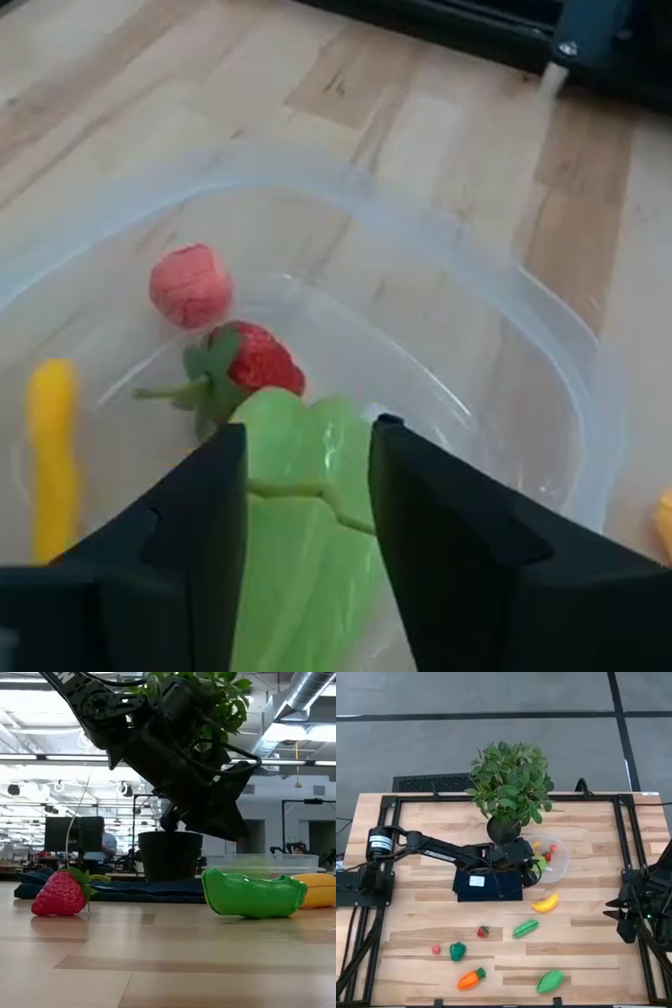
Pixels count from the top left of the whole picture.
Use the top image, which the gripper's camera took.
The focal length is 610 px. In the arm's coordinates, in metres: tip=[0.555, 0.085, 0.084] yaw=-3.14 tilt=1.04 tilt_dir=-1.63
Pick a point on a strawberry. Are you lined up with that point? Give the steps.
Strawberry: pixel (246, 361)
Going straight down, the gripper lands at: (276, 531)
Gap right in the image ≈ -0.007 m
Gap up in the image ≈ 0.053 m
Image right, in the arm's axes = (cos(yaw), sin(yaw)) = (cos(-3.14), sin(-3.14)) = (-1.000, -0.002)
Image up, in the arm's axes = (-sin(yaw), cos(yaw)) = (0.002, -1.000)
Move = gap right × image right + gap up × image up = -0.007 × (-1.000, -0.002) + 0.053 × (0.002, -1.000) = (0.007, -0.053) m
New position = tip + move = (0.555, 0.085) + (0.007, -0.053) = (0.562, 0.032) m
Distance to move = √(0.007² + (-0.053)²) = 0.053 m
Lined up (within 0.02 m)? 0.053 ≥ 0.02, so no
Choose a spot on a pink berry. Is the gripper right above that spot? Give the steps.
Pink berry: pixel (191, 284)
Going straight down, the gripper lands at: (276, 531)
Gap right in the image ≈ -0.025 m
Gap up in the image ≈ 0.093 m
Image right, in the arm's axes = (cos(yaw), sin(yaw)) = (cos(-3.14), sin(-3.14)) = (-1.000, -0.002)
Image up, in the arm's axes = (-sin(yaw), cos(yaw)) = (0.002, -1.000)
Move = gap right × image right + gap up × image up = -0.025 × (-1.000, -0.002) + 0.093 × (0.002, -1.000) = (0.025, -0.093) m
New position = tip + move = (0.555, 0.085) + (0.025, -0.093) = (0.580, -0.008) m
Distance to move = √(0.025² + (-0.093)²) = 0.096 m
Lined up (within 0.02 m)? 0.096 ≥ 0.02, so no
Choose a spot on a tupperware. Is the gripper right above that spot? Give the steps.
Tupperware: pixel (542, 402)
Going straight down, the gripper lands at: (276, 531)
Gap right in the image ≈ 0.105 m
Gap up in the image ≈ 0.069 m
Image right, in the arm's axes = (cos(yaw), sin(yaw)) = (cos(-3.14), sin(-3.14)) = (-1.000, -0.002)
Image up, in the arm's axes = (-sin(yaw), cos(yaw)) = (0.002, -1.000)
Move = gap right × image right + gap up × image up = 0.105 × (-1.000, -0.002) + 0.069 × (0.002, -1.000) = (-0.105, -0.069) m
New position = tip + move = (0.555, 0.085) + (-0.105, -0.069) = (0.450, 0.016) m
Distance to move = √((-0.105)² + (-0.069)²) = 0.126 m
Lined up (within 0.02 m)? 0.126 ≥ 0.02, so no
